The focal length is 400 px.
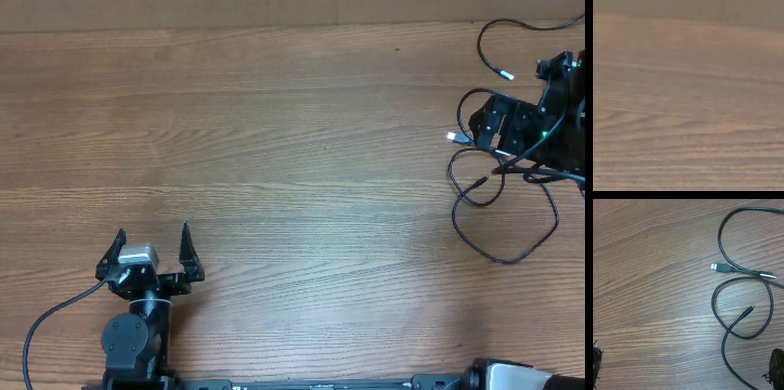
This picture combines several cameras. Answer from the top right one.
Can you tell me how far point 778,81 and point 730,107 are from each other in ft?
0.313

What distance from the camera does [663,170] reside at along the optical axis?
13.62 inches

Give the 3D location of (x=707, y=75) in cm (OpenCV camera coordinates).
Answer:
(2.1, -2.5, 49.3)

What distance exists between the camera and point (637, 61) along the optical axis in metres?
0.490

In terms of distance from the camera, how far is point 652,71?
47.7 centimetres

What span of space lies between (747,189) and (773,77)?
200mm

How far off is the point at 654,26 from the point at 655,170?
0.290 meters

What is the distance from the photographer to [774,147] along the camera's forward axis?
0.404m

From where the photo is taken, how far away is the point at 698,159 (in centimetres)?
36.8

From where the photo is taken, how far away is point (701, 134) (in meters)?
0.398

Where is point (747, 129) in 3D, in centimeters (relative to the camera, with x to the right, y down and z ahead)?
(5.6, 3.2, 41.9)

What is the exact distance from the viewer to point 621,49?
50.7cm

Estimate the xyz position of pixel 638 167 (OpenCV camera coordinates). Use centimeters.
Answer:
(-4.3, 6.0, 34.2)

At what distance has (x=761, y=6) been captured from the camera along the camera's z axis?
630mm

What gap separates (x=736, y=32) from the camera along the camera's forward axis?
0.613 meters
